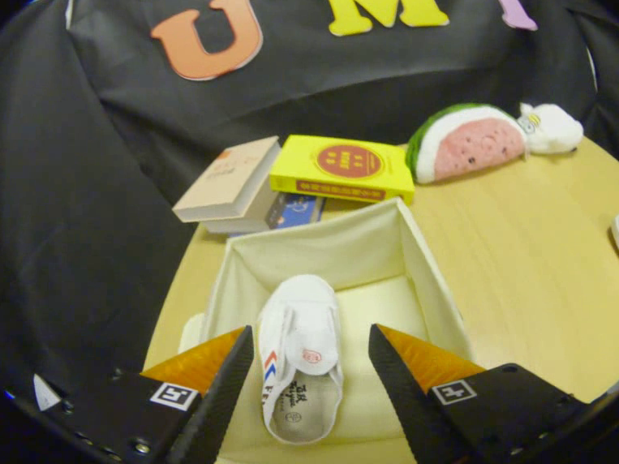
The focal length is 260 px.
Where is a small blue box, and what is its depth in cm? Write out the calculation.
Position in the image: (294, 209)
Edge pixels: (270, 211), (322, 211)
Span in pixels = 322 − 270 = 52 px
Physical span ≈ 9.4 cm
Distance from the camera = focal length × physical span / span in pixels = 260 × 9.4 / 52 = 47.0 cm
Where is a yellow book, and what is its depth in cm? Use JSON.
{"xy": [345, 166], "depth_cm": 47.0}
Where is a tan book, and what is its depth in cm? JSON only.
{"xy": [227, 178], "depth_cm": 49.8}
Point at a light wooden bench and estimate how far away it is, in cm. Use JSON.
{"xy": [519, 259], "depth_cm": 29.9}
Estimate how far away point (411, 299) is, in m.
0.317
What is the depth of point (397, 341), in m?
0.119
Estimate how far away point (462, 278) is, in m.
0.320
